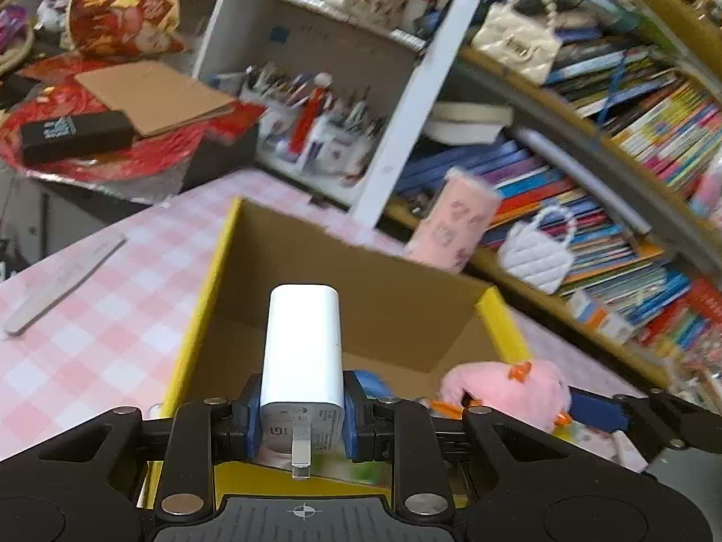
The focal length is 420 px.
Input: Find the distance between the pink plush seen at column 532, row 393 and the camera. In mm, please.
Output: I'd estimate 184 mm.
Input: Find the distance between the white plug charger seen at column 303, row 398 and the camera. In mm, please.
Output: I'd estimate 116 mm.
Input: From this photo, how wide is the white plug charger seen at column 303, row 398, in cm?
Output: About 2.5 cm across.
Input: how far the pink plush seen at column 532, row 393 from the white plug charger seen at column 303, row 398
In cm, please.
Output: approx 13.7 cm
